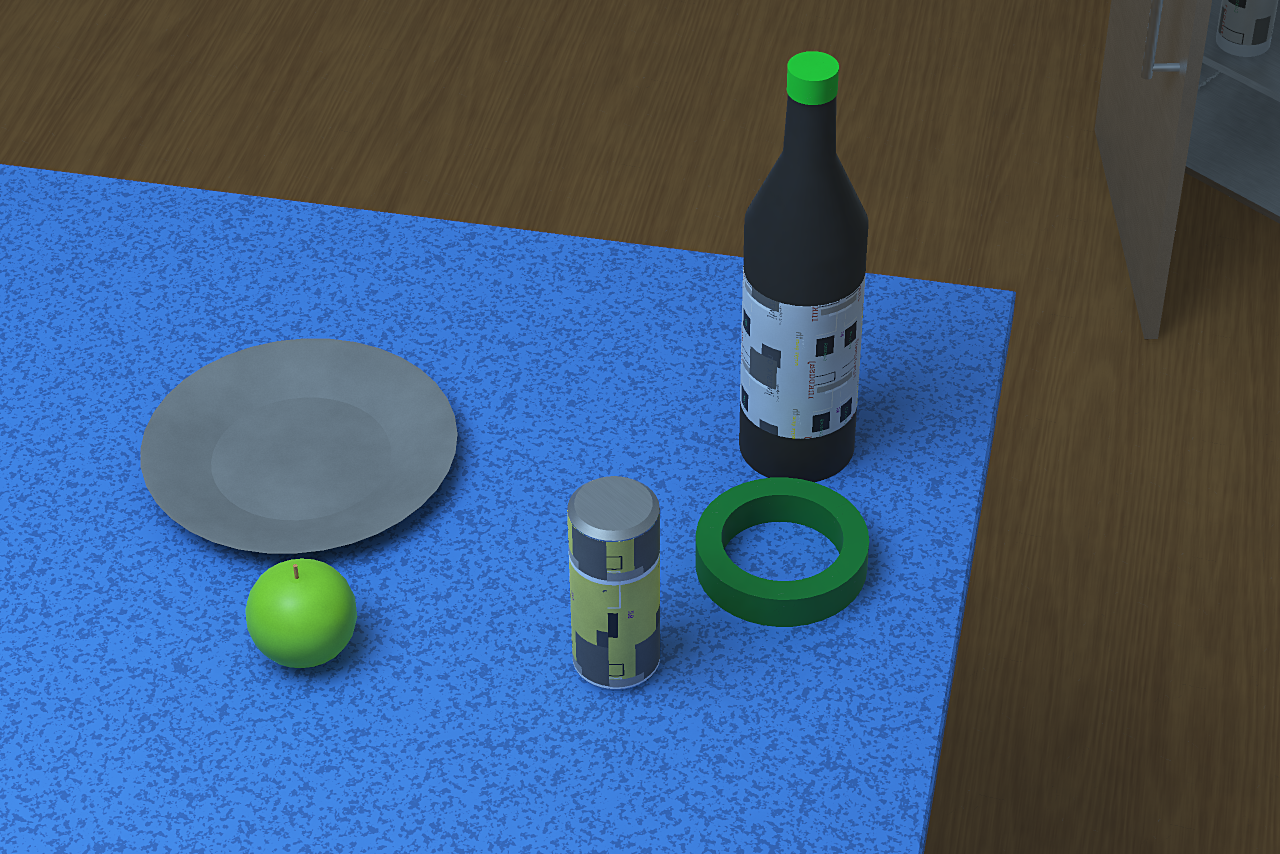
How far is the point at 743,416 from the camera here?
5.779ft

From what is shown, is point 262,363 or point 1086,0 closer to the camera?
point 262,363

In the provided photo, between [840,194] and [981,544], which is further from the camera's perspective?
[981,544]

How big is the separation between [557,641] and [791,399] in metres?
0.214

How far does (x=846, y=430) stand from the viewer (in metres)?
1.754

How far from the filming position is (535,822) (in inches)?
61.49

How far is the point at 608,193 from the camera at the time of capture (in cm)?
300.1

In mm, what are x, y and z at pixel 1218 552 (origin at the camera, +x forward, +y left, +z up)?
(2586, -548, -119)

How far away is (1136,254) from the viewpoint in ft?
9.330

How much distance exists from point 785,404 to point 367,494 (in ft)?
0.904

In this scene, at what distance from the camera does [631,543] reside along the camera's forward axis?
155.0 cm

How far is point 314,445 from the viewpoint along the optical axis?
1790mm

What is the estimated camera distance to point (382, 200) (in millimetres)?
2995

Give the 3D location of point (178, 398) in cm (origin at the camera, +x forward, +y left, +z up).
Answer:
(180.6, 30.6, 1.9)

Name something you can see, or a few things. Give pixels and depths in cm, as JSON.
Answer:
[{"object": "bottle", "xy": [803, 293], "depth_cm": 165.8}, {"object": "can", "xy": [614, 581], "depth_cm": 156.8}]

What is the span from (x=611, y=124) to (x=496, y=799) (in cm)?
162.0

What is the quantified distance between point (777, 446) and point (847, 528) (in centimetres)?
8.0

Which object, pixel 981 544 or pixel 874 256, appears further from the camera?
pixel 874 256
